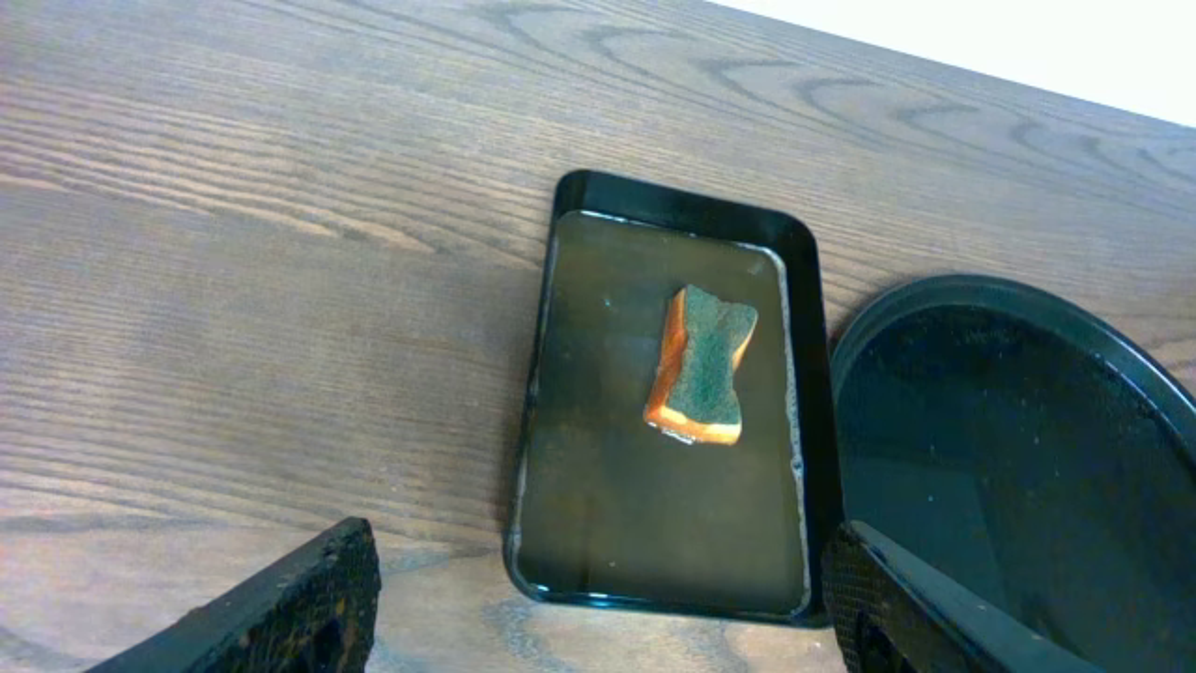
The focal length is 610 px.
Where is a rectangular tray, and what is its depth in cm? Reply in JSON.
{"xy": [666, 526], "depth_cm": 34.9}
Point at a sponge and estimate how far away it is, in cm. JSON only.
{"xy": [692, 410], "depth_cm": 35.5}
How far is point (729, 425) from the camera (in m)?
0.358
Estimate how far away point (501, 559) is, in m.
0.324
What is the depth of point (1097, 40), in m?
0.600
